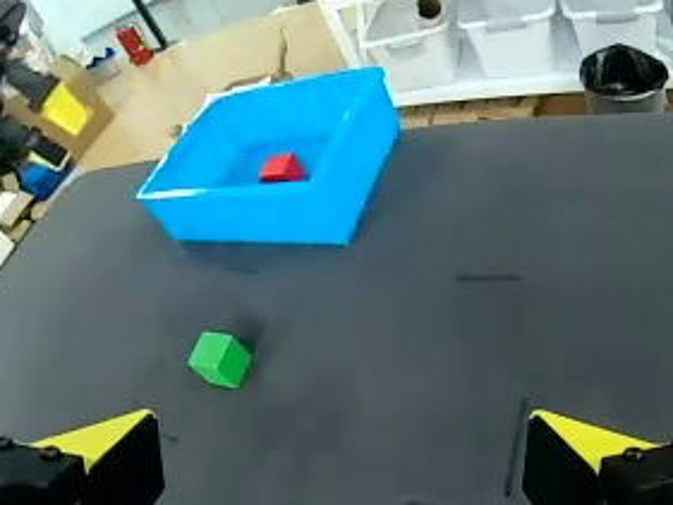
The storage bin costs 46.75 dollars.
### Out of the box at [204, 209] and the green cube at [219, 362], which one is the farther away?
The box

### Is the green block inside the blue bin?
No, the green block is on the dark table outside the bin.

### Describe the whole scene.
A dark tabletop holds a bright blue open bin with a red block inside, and a green block sits on the table in front of it. Black and yellow gripper fingers show at the bottom corners. Behind the table are white containers, a lined bin and some clutter on the left.

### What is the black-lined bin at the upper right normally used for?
Holding trash.

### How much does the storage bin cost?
The storage bin costs 46.75 dollars.

